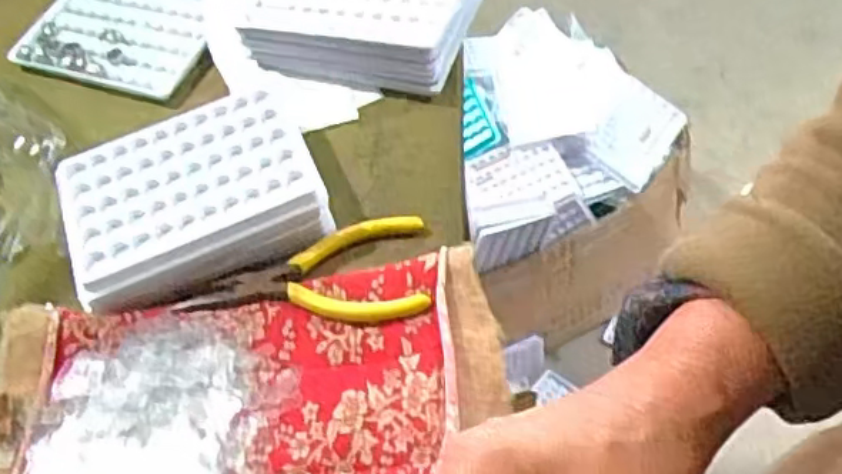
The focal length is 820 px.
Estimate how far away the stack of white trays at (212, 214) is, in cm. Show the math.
Edges: (67, 249), (311, 156)
Physical size across the line of sight ≈ 13.6 cm
Size in the image = √((311 - 67)² + (249 - 156)²) = 261 px
Depth = focal length × physical size / size in the image = 820 × 13.6 / 261 = 42.7 cm
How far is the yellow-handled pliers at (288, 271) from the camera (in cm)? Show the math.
Edges: (170, 308), (425, 227)
Physical size across the line of sight ≈ 13.1 cm
Size in the image = √((425 - 170)² + (308 - 227)²) = 268 px
Depth = focal length × physical size / size in the image = 820 × 13.1 / 268 = 40.1 cm
